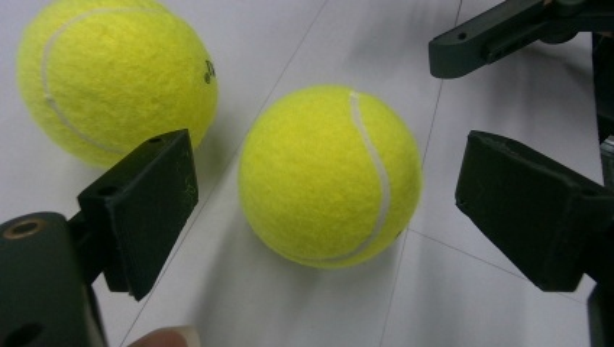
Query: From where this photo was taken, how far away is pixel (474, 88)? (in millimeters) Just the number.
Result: 207
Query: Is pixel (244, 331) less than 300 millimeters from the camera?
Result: yes
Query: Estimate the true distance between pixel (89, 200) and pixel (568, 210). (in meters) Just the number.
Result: 0.097
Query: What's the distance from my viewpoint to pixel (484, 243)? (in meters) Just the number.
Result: 0.156
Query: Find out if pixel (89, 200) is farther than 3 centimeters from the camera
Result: yes
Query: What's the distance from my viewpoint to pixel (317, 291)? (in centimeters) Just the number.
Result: 13.3
